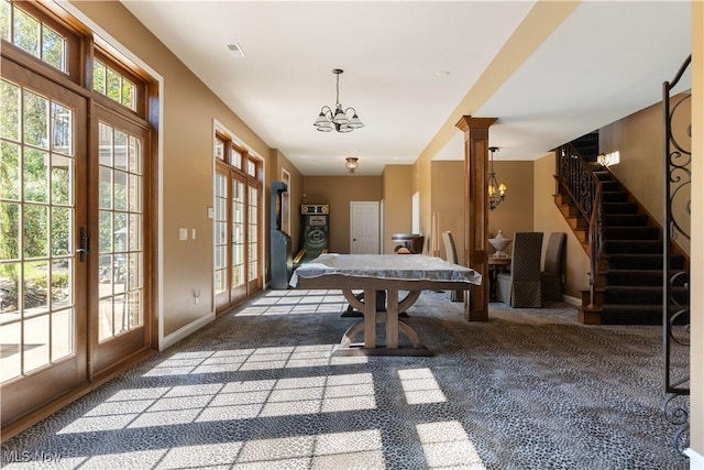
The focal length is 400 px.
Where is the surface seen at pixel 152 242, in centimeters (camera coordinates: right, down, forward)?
(-175, 7, 351)

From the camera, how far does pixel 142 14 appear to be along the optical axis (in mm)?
3145

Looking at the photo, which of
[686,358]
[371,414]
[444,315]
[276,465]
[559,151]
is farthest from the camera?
[559,151]

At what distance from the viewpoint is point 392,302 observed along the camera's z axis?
353 cm

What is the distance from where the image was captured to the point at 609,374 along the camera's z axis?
9.95 ft

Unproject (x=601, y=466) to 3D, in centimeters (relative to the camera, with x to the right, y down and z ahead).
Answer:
(114, 106, 183)

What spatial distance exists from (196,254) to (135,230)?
3.29 ft

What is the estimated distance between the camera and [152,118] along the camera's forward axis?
3.53 metres

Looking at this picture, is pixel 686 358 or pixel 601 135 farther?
pixel 601 135

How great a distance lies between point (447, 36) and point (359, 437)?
3216mm

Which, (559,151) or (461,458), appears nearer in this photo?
(461,458)

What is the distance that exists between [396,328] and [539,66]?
2531 millimetres

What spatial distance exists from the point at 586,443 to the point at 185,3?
151 inches

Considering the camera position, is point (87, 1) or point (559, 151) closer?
point (87, 1)

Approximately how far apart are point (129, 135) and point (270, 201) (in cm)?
458

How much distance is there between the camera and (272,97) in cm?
511

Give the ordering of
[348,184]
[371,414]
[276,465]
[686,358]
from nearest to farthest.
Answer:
[276,465] → [371,414] → [686,358] → [348,184]

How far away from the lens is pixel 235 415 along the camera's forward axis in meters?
2.32

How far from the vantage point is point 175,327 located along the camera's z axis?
3881 mm

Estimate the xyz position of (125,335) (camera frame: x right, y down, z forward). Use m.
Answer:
(-1.82, 0.81, 3.23)

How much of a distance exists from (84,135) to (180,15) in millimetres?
1251

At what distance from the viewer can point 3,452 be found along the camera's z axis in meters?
1.91

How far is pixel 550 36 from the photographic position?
2.85 metres
